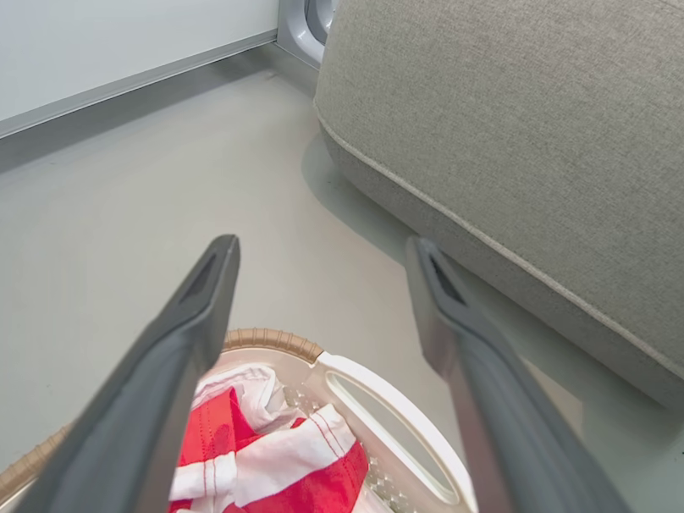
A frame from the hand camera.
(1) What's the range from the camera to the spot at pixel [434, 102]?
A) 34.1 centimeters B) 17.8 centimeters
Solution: A)
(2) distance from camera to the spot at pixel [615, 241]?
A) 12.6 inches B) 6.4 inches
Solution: A)
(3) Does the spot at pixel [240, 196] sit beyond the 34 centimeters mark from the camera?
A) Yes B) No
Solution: A)
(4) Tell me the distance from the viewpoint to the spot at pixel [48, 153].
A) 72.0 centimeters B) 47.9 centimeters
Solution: B)
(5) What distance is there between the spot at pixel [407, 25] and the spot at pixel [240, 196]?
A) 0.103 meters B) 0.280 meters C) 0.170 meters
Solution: B)
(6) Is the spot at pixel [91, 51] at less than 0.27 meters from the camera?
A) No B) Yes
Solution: A)
